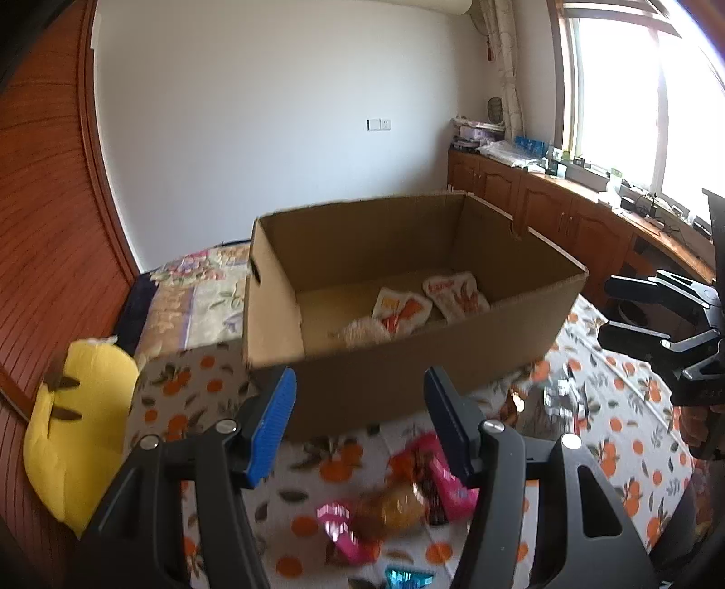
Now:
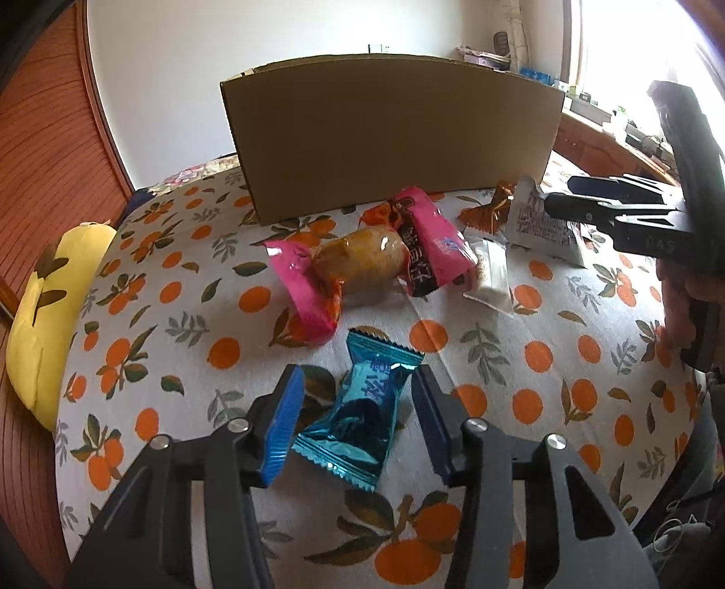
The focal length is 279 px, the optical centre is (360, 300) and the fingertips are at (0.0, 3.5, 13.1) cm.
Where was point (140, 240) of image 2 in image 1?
[166, 420]
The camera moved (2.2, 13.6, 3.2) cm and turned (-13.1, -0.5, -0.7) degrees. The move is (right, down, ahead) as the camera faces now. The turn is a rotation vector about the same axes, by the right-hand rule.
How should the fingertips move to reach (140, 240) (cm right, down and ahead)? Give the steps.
Match in image 1: (166, 420)
Lens distortion: too large to triangulate
Estimated depth ≈ 22.2 cm
Right of the camera ≈ -23.3 cm
Down from the camera ≈ -6.4 cm
Offset = (right, down, depth) - fingertips = (-23.3, -6.4, 22.2) - (0.0, 3.5, 13.1) = (-23.3, -9.9, 9.1) cm
Is that point where the fingertips would close? no
